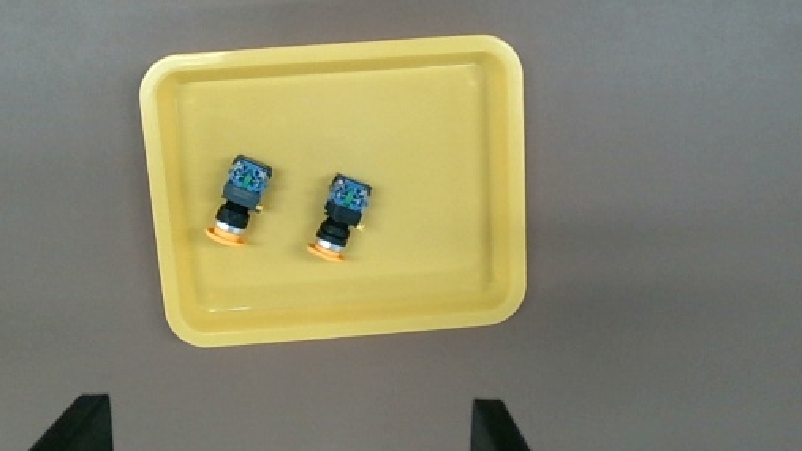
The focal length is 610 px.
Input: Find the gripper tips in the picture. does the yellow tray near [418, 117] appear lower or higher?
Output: In the picture, the yellow tray near [418, 117] appears higher than the gripper tips.
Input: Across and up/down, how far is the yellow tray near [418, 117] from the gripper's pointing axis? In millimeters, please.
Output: It's 87 mm right and 80 mm up.
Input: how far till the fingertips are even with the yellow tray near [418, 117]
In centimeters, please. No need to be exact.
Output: That'd be 41 cm.
